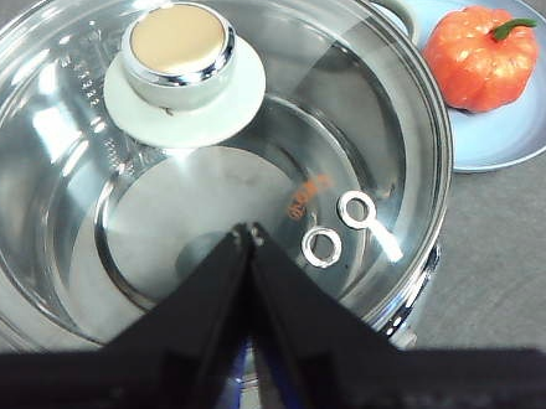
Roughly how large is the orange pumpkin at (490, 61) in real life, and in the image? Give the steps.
True size: about 7.3 cm
Opposite edges: (428, 41), (529, 75)
Size in pixels = sqrt((529 - 428)^2 + (75 - 41)^2) = 107 px
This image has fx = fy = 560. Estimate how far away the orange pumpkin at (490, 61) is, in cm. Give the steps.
Depth = focal length * true size / size in pixels = 560 * 7.3 / 107 = 38.2 cm
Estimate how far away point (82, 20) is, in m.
0.319
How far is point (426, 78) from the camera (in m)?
0.287
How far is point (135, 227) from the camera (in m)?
0.345
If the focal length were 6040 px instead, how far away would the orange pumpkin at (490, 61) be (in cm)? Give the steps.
Depth = focal length * true size / size in pixels = 6040 * 7.3 / 107 = 412.1 cm
